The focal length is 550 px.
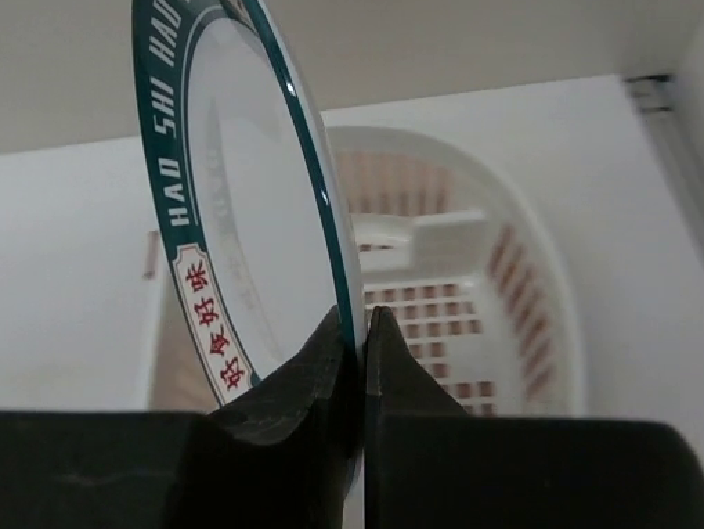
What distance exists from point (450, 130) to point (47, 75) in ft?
1.628

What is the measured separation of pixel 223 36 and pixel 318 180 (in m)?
0.100

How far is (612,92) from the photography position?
0.699m

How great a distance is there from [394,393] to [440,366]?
0.473 meters

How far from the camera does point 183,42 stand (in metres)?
0.202

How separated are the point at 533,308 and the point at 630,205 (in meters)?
0.254

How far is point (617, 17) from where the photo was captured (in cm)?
63.0

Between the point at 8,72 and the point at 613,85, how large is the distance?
760 millimetres

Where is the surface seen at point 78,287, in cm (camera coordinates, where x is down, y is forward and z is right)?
(2.6, 65.3, -32.0)

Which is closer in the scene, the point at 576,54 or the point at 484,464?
the point at 484,464

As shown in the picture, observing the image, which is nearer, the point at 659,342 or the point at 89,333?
the point at 659,342

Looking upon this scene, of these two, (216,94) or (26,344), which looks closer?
(216,94)

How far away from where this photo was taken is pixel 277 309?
0.746 ft

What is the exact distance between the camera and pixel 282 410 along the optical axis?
0.260 ft

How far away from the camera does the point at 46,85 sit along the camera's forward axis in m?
0.671

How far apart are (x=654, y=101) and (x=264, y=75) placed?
70.2cm

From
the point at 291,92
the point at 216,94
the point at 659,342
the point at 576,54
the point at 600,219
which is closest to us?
the point at 291,92

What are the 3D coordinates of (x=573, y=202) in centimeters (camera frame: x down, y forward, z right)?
(-7.3, 62.7, 26.3)

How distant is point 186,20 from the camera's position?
0.630ft

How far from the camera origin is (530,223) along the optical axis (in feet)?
1.432

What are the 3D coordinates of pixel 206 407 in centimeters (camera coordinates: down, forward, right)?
(12.7, 49.3, -12.8)

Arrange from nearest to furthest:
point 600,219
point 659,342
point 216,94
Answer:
point 216,94
point 659,342
point 600,219

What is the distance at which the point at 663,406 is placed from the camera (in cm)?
51.0
